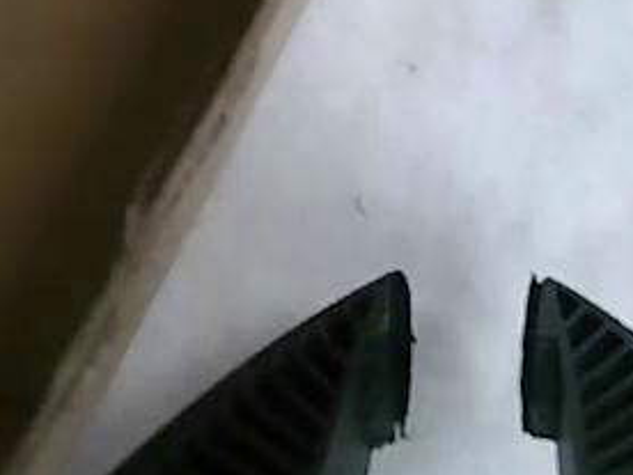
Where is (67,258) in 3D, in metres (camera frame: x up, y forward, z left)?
(-0.003, 0.160, 0.036)

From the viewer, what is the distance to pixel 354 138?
0.539ft

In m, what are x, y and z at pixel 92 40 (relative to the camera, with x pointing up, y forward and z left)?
(0.029, 0.158, 0.032)

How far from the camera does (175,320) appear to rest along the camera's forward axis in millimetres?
165

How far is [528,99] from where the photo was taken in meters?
0.163

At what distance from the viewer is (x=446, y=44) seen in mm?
164

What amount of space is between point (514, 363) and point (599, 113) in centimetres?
4.3

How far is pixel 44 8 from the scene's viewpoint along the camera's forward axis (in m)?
0.158

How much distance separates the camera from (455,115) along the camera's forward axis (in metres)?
0.164

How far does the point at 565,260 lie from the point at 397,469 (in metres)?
0.042

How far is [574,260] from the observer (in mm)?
163

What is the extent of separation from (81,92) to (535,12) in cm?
7.0

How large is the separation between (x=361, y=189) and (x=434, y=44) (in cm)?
2.6

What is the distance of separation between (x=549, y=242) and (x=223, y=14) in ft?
0.202

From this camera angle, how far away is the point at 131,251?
16.0cm

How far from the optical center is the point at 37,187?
15.9cm

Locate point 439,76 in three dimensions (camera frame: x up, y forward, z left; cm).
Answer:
(2.6, 16.4, -1.9)
